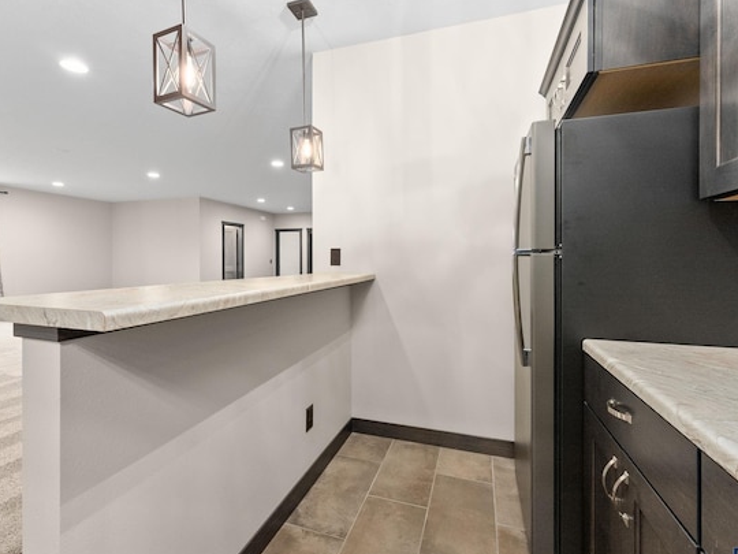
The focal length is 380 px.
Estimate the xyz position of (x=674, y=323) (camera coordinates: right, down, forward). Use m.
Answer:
(0.97, 0.15, 1.23)

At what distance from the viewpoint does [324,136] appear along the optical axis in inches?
101

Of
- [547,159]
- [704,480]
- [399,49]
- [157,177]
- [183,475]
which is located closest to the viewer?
[704,480]

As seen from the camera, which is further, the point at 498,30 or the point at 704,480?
the point at 498,30

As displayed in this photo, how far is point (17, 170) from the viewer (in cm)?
549

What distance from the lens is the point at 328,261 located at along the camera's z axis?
2.55 metres

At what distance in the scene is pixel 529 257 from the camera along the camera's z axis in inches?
57.8

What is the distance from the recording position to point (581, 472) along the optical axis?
4.38ft

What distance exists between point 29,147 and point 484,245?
5426mm

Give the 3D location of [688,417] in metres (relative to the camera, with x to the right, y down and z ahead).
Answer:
(0.57, 0.25, 0.70)

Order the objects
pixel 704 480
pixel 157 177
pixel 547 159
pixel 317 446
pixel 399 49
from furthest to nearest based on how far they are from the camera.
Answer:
pixel 157 177, pixel 399 49, pixel 317 446, pixel 547 159, pixel 704 480

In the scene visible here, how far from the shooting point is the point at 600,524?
1149mm

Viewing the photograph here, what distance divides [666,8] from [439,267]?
1452mm

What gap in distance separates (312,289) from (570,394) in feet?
3.25

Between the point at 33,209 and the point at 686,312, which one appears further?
the point at 33,209

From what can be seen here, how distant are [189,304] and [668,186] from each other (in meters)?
1.46

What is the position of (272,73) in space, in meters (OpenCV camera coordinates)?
(-0.72, -1.51, 2.77)

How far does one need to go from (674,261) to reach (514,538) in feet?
4.10

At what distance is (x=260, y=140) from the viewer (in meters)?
4.33

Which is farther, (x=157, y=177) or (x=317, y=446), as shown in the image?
(x=157, y=177)

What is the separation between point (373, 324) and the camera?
2.48m

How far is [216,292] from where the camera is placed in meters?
1.05

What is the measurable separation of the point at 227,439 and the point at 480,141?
2029 millimetres
